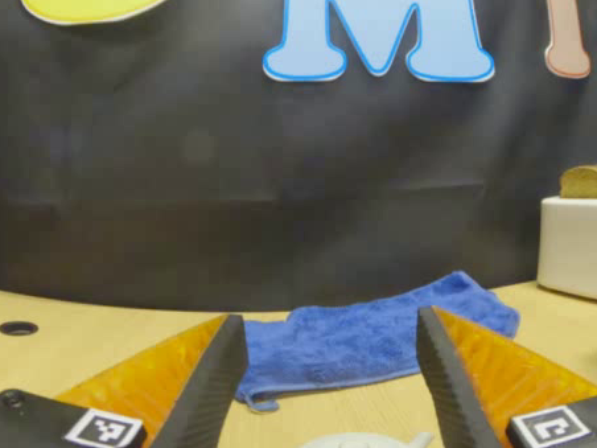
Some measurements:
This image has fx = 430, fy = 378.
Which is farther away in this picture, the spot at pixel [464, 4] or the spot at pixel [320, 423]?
spot at pixel [464, 4]
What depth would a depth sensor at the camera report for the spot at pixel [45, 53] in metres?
0.511
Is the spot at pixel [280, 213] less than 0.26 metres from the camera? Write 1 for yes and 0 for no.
0
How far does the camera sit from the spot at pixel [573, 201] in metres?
0.529
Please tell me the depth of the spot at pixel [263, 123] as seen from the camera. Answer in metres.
0.565
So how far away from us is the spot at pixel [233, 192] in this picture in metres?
0.583
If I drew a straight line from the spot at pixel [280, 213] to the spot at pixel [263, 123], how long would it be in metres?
0.142
